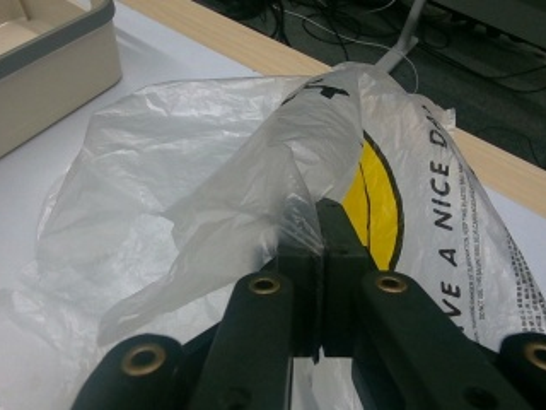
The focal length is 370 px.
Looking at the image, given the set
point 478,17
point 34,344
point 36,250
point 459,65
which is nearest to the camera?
point 34,344

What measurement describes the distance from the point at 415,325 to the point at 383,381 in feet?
0.038

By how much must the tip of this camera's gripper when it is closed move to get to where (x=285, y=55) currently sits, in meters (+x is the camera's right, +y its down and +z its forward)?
(0.008, -0.211, 0.394)

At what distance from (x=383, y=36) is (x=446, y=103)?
0.470m

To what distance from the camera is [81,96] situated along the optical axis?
0.372 m

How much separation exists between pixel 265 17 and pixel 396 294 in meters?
1.856

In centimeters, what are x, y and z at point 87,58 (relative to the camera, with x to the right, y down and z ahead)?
(-17.7, -13.9, 35.2)

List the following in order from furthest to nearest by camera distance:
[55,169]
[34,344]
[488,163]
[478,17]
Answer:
1. [478,17]
2. [488,163]
3. [55,169]
4. [34,344]

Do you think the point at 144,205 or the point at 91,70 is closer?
the point at 144,205

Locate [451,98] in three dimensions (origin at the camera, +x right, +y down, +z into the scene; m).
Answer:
(0.733, -0.439, 1.513)

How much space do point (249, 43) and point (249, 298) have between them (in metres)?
0.504

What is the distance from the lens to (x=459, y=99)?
1514 mm

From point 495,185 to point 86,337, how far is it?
1.427ft

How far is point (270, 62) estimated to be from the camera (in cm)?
49.2

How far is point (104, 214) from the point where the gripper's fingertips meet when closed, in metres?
0.239

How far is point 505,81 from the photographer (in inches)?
63.49

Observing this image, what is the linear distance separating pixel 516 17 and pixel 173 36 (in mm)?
1460

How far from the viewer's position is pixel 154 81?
0.419 metres

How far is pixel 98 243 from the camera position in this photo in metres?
0.294

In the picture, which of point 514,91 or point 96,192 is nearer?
point 96,192

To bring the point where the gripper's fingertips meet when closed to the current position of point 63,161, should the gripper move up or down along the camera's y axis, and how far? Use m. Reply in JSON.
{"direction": "up", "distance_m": 0.047}

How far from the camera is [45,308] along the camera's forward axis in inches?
10.56

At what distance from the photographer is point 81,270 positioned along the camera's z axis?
0.286m

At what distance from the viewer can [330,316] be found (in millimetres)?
79

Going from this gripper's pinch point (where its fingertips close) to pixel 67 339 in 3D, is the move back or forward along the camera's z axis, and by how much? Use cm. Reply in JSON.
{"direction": "forward", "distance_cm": 14.6}

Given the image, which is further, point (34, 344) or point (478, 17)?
point (478, 17)

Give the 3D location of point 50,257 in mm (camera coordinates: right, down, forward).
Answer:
(-174, 41, 289)
